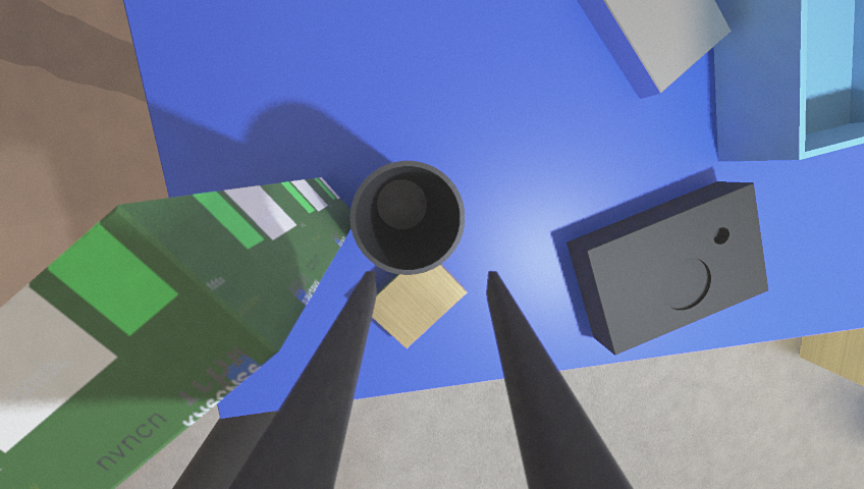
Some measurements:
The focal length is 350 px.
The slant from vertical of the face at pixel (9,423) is 90°.
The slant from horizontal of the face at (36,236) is 90°.
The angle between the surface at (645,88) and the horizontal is 90°.
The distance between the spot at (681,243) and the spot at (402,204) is 9.0 inches.
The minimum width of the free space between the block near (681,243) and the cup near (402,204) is 4.8 inches.
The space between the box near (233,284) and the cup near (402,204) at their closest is 0.2 inches.
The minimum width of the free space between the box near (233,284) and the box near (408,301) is 2.1 inches.
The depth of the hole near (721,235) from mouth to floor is 0.3 inches.
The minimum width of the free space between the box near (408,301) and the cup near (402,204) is 0.5 inches.
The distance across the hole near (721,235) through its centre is 0.6 inches.
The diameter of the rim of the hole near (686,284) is 1.8 inches.
